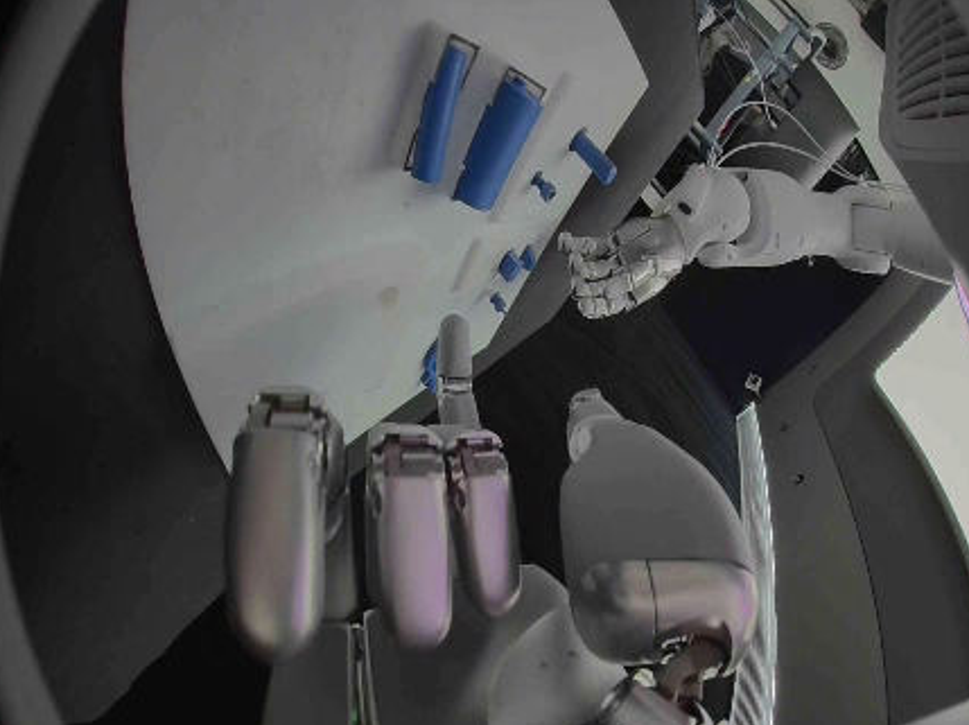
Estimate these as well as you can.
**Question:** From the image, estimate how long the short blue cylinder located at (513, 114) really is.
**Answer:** 6.0 cm

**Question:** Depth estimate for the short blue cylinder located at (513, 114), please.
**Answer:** 12.6 cm

